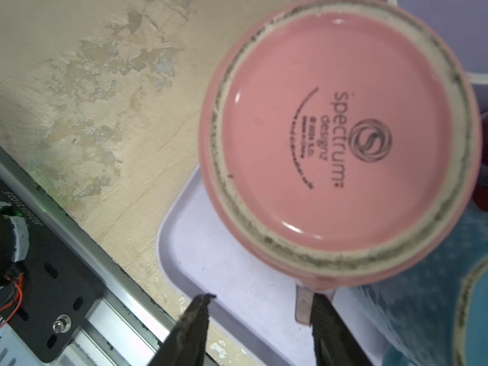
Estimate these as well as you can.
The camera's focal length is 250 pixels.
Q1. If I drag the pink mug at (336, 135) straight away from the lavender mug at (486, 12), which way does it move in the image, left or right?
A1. left

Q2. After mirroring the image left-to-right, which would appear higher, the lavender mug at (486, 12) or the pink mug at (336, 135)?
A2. the lavender mug

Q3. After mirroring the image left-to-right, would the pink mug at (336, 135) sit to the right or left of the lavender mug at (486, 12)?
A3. right

